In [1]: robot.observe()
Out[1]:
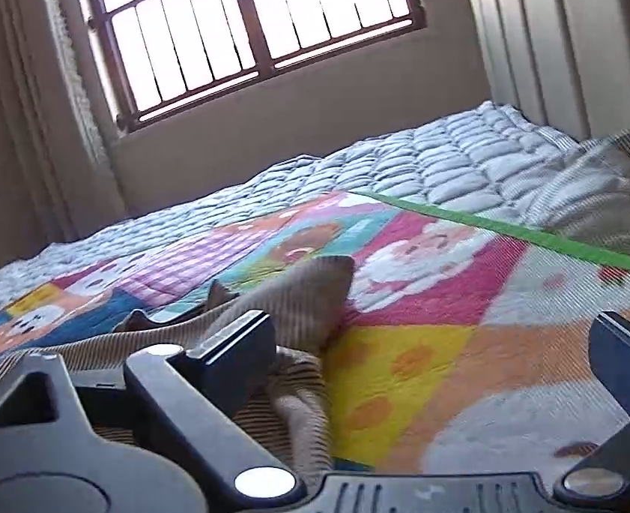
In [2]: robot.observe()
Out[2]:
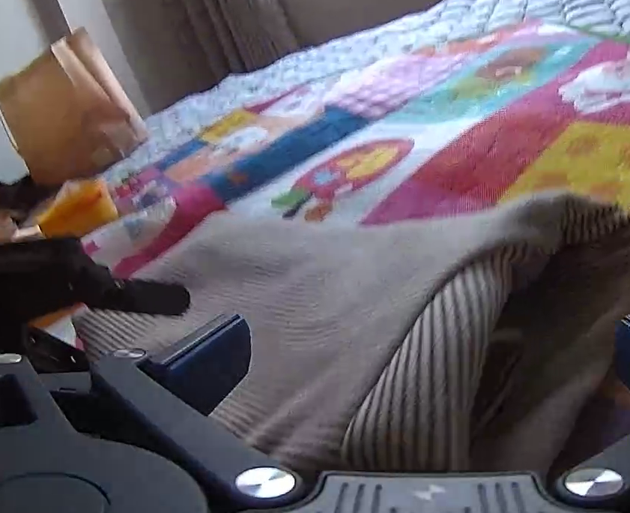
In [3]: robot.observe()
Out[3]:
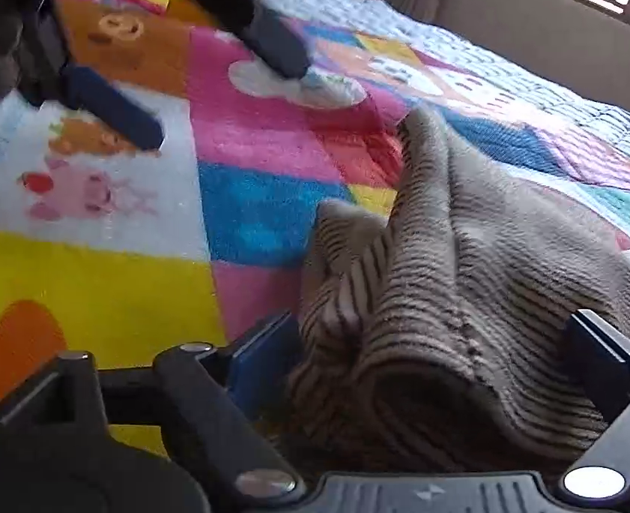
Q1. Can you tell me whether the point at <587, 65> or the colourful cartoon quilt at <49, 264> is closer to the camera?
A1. the colourful cartoon quilt at <49, 264>

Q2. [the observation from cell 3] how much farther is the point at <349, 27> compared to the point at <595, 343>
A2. ~0.87 m

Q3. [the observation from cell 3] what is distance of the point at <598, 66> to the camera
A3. ~1.93 m

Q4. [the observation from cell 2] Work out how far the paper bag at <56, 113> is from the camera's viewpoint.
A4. ~1.26 m

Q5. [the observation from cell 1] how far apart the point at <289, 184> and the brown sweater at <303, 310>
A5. ~0.73 m

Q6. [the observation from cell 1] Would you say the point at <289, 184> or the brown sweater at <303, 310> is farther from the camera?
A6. the point at <289, 184>

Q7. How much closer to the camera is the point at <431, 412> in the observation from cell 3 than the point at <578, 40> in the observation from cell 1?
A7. 0.39 m

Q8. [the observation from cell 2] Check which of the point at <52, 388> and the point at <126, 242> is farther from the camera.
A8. the point at <126, 242>

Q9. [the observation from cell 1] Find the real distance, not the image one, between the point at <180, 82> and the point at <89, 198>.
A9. ~0.65 m

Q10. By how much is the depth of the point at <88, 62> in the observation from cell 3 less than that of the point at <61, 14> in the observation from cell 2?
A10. 1.51 m

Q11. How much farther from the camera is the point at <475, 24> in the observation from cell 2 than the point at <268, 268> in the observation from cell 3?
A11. 0.64 m

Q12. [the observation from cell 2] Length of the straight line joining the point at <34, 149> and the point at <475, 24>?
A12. ~1.13 m

